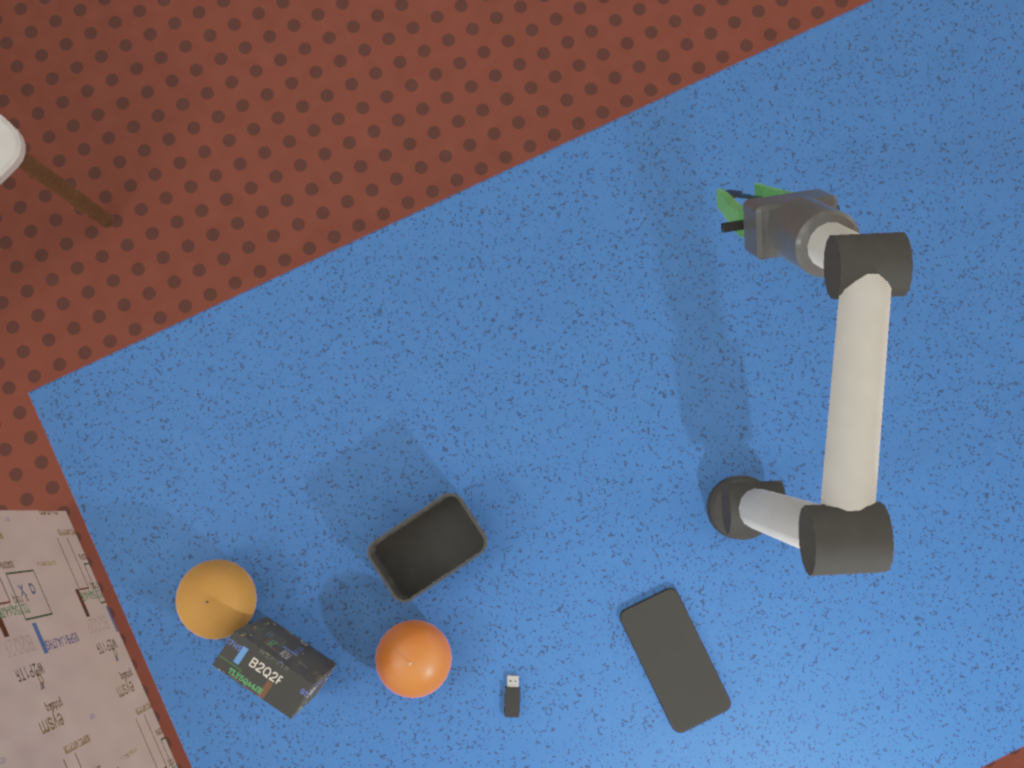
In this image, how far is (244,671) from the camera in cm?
115.5

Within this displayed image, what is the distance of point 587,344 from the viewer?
1.344 m

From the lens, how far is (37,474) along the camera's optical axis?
2265 millimetres

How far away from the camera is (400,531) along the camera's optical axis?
4.329ft

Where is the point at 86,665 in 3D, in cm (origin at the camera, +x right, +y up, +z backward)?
(-70.4, -46.6, -201.8)

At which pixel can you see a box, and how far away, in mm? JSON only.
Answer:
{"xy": [274, 665], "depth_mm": 1155}

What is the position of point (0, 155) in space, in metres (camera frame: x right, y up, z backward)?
(-0.778, 0.348, -1.856)

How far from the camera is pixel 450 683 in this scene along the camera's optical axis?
1306mm

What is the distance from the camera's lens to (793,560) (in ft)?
4.331

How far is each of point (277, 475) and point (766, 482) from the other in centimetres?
52.1

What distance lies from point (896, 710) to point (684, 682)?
0.230 metres

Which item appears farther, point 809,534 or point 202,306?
point 202,306

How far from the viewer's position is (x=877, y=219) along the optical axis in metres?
1.359

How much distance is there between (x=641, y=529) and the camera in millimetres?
1323

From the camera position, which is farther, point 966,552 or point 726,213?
point 966,552

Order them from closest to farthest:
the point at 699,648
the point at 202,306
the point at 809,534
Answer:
the point at 809,534, the point at 699,648, the point at 202,306

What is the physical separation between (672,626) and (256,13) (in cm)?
158.2

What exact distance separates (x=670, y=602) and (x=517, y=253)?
0.416m

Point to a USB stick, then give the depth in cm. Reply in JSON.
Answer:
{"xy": [512, 697], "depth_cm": 129.7}
